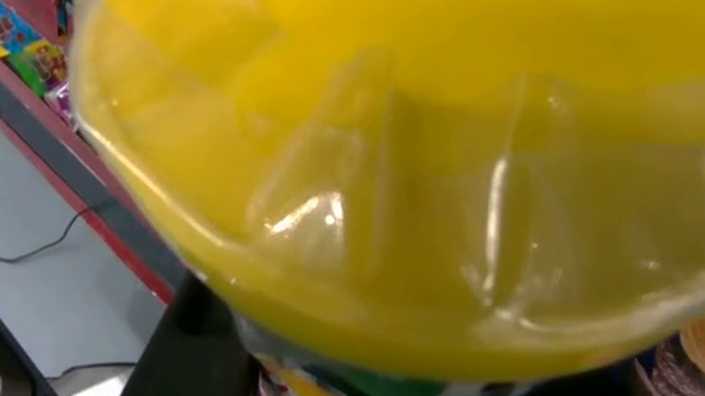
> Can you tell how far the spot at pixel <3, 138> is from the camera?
130.4 centimeters
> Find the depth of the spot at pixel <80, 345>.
109.6 centimeters
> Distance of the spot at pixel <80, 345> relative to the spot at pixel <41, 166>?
46.6 centimeters
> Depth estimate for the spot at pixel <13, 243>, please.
119.4 centimeters
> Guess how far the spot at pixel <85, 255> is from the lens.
118.1 centimeters
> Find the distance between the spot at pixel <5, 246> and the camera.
119.0 centimeters
